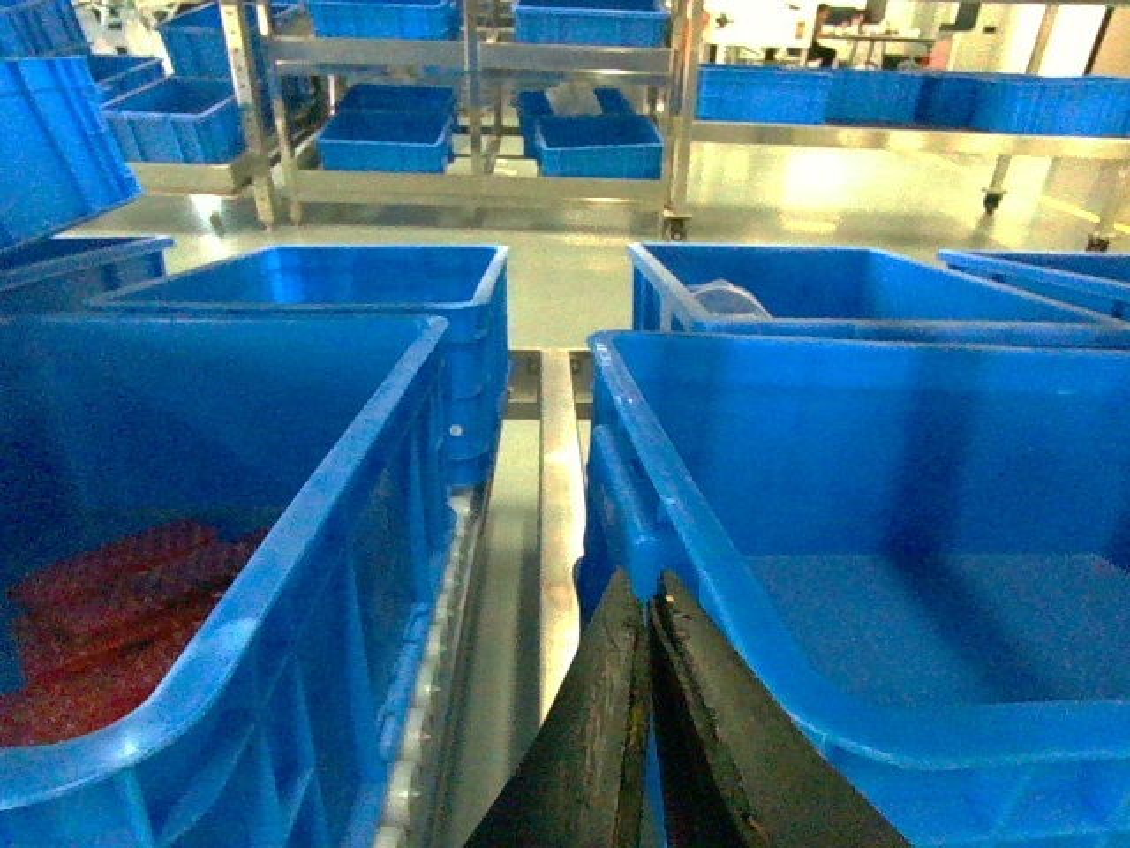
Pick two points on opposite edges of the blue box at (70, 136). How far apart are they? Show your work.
True size ≈ 18.7 cm
Edge pixels: (70, 59), (70, 225)
Apparent size = 225 - 59 = 166 px
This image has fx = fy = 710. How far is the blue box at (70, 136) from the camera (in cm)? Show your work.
Depth = focal length · true size / apparent size = 710 · 18.7 / 166 = 80.0 cm
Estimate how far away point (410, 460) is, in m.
0.42
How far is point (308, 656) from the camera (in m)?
0.24
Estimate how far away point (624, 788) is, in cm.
7.3
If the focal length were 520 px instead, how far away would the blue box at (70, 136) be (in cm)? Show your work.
Depth = focal length · true size / apparent size = 520 · 18.7 / 166 = 58.6 cm
